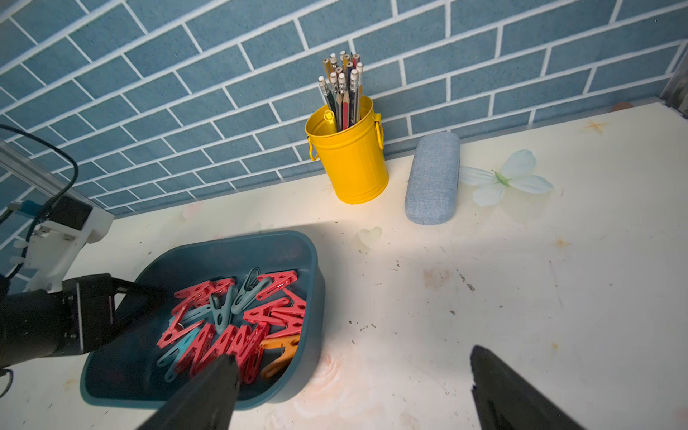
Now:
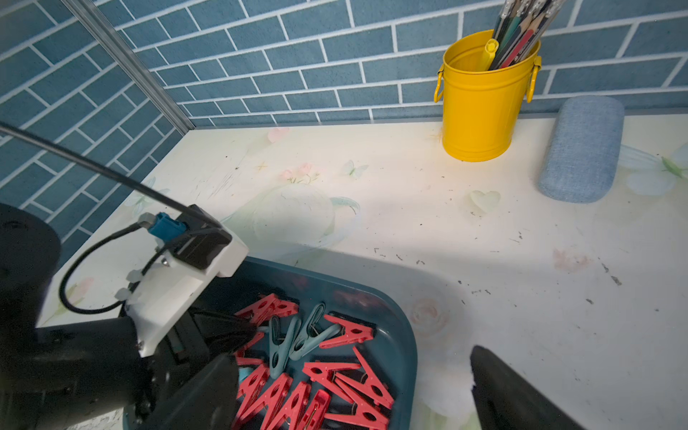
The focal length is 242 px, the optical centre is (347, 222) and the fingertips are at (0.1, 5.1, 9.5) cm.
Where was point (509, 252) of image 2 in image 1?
[389, 282]
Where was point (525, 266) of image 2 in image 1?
[402, 291]
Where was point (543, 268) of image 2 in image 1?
[415, 290]
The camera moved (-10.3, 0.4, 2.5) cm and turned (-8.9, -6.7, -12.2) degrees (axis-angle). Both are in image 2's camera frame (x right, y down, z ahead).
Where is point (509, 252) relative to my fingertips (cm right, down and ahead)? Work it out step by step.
In image 1: (389, 282)
Lens distortion: small
With the camera's turn undone = (389, 282) rotated by (8.9, 6.7, 12.2) degrees = (407, 255)
Shift in x = 407 − 509 = -102 px
Pixels from centre = 407 − 347 = 60 px
Depth = (focal length × move right − pixels from centre × move ahead) / shift = (242 × (-10.3) − 60 × 2.5) / (-102) = (-2492.6 − 150) / (-102) = -2642.6 / (-102) = 25.9 cm
Right of the camera ≈ 17.4 cm
Down from the camera ≈ 3.0 cm
Offset = (right, down, depth) − fingertips = (17.4, 3.0, 25.9) − (0.1, 5.1, 9.5) = (17.3, -2.1, 16.4) cm
Between the fingers? no
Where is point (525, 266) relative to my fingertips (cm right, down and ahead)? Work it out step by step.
In image 1: (402, 291)
Lens distortion: small
With the camera's turn undone = (402, 291) rotated by (8.9, 6.7, 12.2) degrees = (418, 266)
Shift in x = 418 − 525 = -107 px
Pixels from centre = 418 − 347 = 71 px
Depth = (focal length × move right − pixels from centre × move ahead) / shift = (242 × (-10.3) − 71 × 2.5) / (-107) = (-2492.6 − 177.5) / (-107) = -2670.1 / (-107) = 25.0 cm
Right of the camera ≈ 18.5 cm
Down from the camera ≈ 4.1 cm
Offset = (right, down, depth) − fingertips = (18.5, 4.1, 25.0) − (0.1, 5.1, 9.5) = (18.4, -1.0, 15.5) cm
Between the fingers? no
